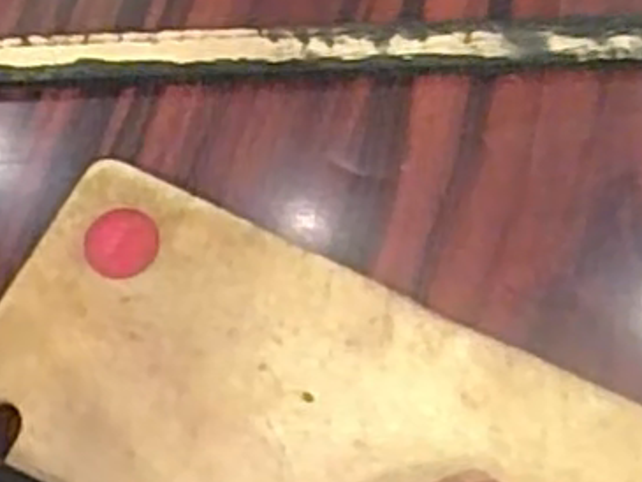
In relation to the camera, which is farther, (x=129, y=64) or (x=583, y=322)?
(x=129, y=64)

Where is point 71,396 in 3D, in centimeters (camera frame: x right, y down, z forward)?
(-7.7, 4.8, 36.0)

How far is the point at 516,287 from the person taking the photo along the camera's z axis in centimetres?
37.7

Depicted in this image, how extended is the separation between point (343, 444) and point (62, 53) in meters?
0.171

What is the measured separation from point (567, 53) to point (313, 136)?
0.095 meters

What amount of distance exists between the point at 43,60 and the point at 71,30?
19 mm

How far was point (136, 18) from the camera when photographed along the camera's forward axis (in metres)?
0.425

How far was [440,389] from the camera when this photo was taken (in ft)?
1.174

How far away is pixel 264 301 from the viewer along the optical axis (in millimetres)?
370

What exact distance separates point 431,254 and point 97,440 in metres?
0.122

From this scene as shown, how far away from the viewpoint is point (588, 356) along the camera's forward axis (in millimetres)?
363

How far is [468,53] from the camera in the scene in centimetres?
40.4

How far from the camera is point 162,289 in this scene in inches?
14.72

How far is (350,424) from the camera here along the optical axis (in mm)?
355

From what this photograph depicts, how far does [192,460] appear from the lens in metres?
0.353

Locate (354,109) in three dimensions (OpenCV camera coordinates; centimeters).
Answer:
(1.2, -4.7, 40.5)

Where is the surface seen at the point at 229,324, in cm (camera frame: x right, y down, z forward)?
(-2.9, 2.6, 36.8)

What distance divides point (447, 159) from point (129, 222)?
0.111 m

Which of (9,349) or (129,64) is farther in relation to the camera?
(129,64)

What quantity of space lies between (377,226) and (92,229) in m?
0.095
